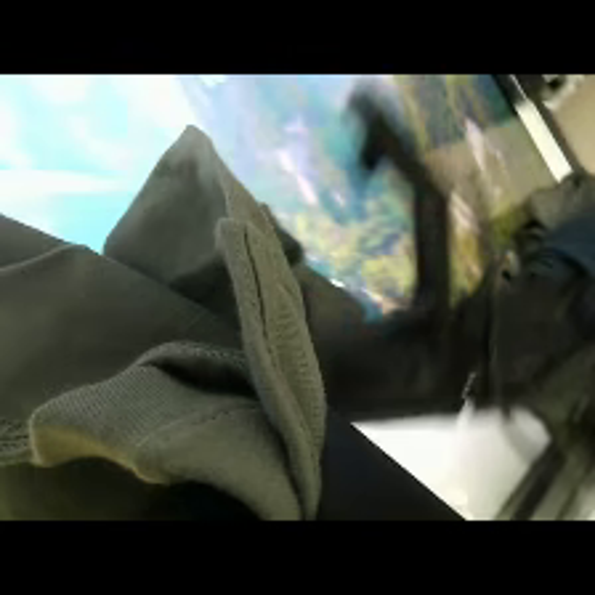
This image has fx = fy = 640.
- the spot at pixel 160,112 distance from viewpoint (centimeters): 52
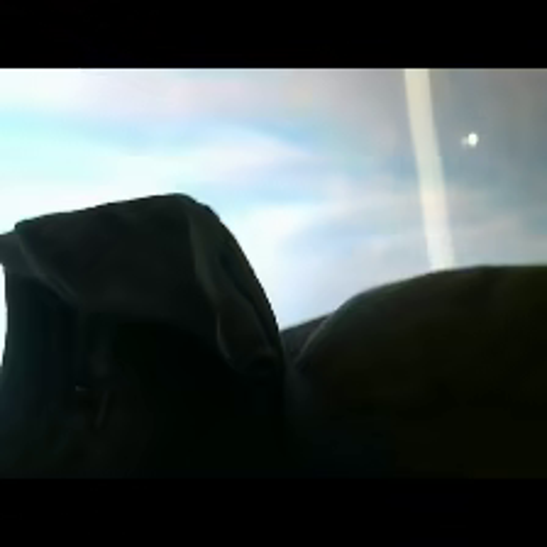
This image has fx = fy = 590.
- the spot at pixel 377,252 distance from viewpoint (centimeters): 37
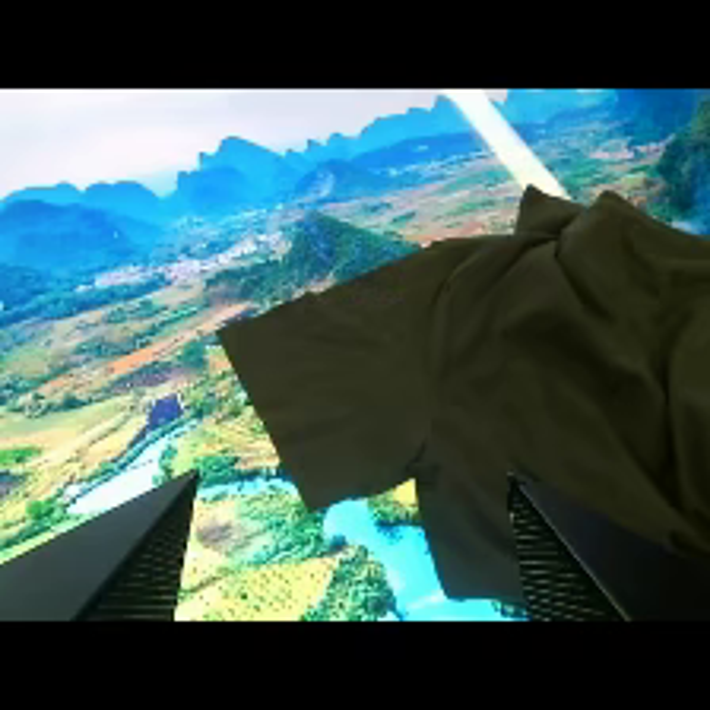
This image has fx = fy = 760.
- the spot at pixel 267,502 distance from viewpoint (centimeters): 50
